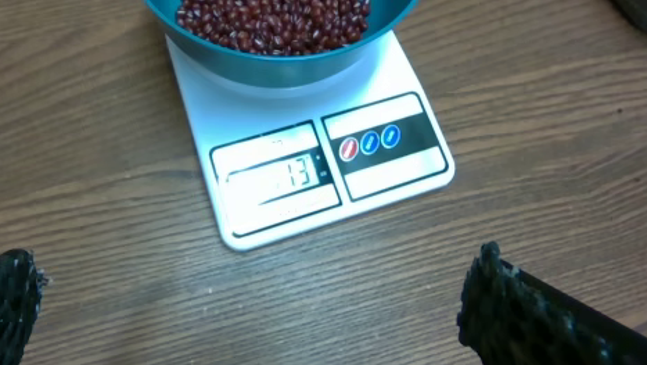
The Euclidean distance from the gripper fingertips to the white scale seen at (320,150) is seven inches.
